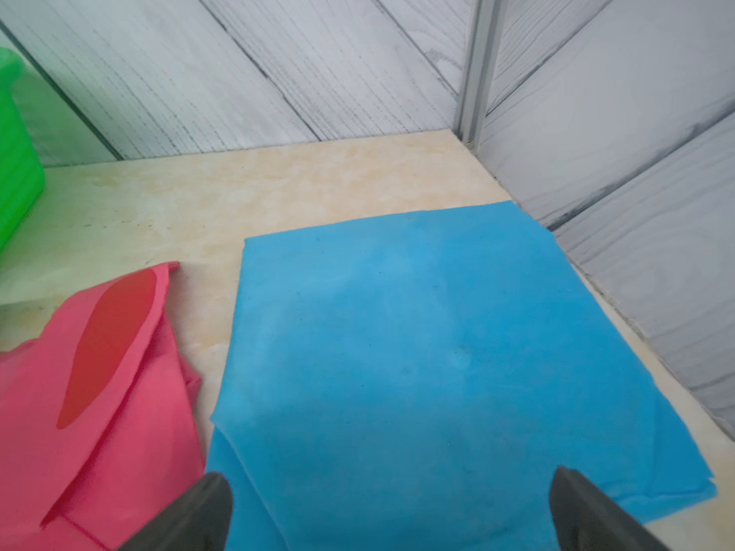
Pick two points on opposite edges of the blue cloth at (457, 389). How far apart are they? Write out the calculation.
Physical size ≈ 23.0 cm
Edges: (212, 417), (645, 368)
Size in pixels = √((645 - 212)² + (417 - 368)²) = 436 px
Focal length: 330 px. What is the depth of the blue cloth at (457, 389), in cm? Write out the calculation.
Depth = focal length × physical size / size in pixels = 330 × 23.0 / 436 = 17.4 cm
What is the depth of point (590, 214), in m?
0.30
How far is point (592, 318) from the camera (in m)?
0.21
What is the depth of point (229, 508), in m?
0.09
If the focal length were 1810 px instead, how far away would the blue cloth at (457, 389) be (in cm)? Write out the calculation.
Depth = focal length × physical size / size in pixels = 1810 × 23.0 / 436 = 95.5 cm
